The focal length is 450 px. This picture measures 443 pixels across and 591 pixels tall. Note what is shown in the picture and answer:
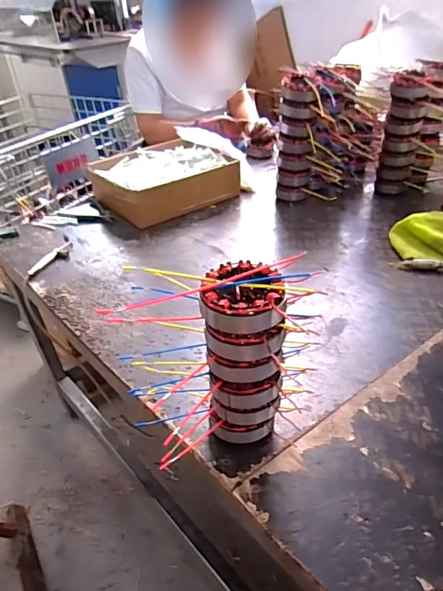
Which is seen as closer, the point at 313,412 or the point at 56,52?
the point at 313,412

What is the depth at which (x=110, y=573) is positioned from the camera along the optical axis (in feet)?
3.079

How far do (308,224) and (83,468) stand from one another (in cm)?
87.1

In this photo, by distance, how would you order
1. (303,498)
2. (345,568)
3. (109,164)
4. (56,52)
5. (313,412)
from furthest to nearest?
1. (56,52)
2. (109,164)
3. (313,412)
4. (303,498)
5. (345,568)

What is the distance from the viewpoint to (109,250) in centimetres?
100.8

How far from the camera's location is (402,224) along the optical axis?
0.951 meters

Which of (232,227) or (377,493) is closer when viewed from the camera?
(377,493)

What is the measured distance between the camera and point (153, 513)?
1045 mm

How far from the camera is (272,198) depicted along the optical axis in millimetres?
1238

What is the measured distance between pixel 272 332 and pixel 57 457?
103.0 centimetres

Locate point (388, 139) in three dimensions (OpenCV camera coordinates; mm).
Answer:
(400, -359, 1118)

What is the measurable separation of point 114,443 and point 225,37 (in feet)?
4.094

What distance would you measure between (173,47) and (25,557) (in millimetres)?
1468

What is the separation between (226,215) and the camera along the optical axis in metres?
1.136

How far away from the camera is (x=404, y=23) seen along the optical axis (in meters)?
1.684

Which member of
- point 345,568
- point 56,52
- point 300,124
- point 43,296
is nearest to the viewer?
point 345,568

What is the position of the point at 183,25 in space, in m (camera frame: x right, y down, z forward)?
(-0.105, -0.775, 1.471)

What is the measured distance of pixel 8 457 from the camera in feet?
4.078

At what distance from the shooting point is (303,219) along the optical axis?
1.106 m

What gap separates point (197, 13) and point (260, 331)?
1.318 m

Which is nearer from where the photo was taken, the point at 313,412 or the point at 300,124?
the point at 313,412

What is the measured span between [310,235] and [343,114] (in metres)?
0.340

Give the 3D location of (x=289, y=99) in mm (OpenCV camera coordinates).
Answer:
(155, -422, 1069)
